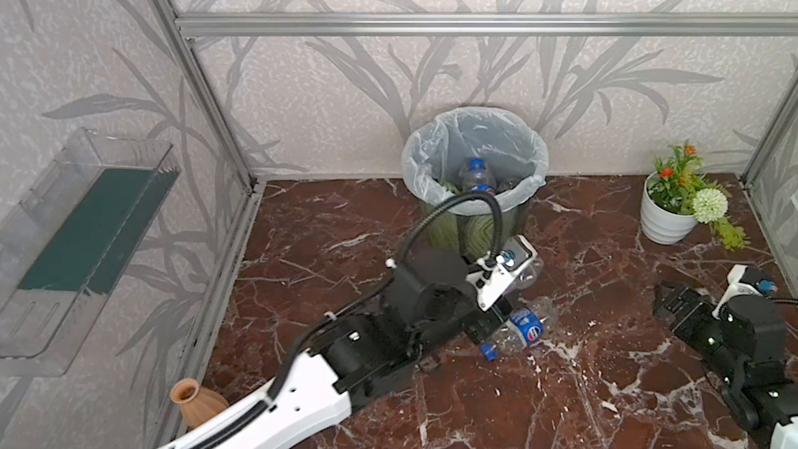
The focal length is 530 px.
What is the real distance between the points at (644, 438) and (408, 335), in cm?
53.7
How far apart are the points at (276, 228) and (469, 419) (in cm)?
59.0
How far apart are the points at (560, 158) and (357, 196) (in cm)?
47.6
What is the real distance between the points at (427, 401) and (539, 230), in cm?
43.3
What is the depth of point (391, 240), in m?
1.123
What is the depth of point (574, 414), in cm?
88.7
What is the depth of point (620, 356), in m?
0.951
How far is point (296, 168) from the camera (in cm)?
124.8
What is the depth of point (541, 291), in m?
1.043
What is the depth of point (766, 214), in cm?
122.5
